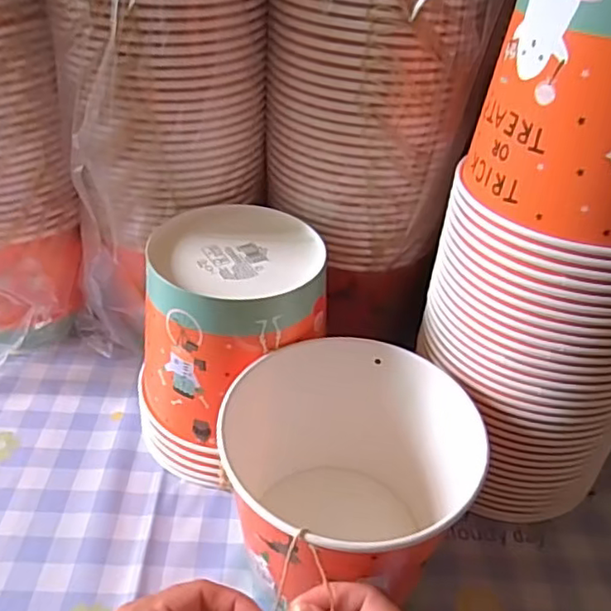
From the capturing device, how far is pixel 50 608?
0.41 metres

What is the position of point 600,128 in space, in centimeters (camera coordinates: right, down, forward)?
(15.1, -9.1, 31.1)

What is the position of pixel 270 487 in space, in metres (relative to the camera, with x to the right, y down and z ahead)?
(-0.028, 0.145, 0.484)

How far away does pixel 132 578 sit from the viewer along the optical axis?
1.406ft

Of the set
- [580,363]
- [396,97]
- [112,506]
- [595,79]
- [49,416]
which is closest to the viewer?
[595,79]

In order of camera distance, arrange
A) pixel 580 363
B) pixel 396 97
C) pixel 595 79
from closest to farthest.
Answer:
pixel 595 79
pixel 580 363
pixel 396 97

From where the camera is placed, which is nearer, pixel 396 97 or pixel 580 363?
pixel 580 363

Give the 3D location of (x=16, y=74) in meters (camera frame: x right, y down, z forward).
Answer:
(-0.218, -0.174, 0.458)

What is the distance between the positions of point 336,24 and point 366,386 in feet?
0.84

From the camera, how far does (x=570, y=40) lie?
12.01 inches

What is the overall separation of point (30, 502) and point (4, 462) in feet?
0.16

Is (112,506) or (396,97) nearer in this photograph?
(396,97)

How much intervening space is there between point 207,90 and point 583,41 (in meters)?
0.25

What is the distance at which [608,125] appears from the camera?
1.014 ft

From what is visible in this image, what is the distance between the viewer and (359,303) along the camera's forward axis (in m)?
0.56

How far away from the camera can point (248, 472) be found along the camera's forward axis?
0.48 meters

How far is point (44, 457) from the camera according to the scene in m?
0.51

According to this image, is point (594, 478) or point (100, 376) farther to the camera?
point (100, 376)

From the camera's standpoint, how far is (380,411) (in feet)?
1.50

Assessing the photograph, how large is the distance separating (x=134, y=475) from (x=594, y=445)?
0.36 meters

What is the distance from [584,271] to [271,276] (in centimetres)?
20.5

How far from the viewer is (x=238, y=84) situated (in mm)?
458

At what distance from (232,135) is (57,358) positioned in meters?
0.30
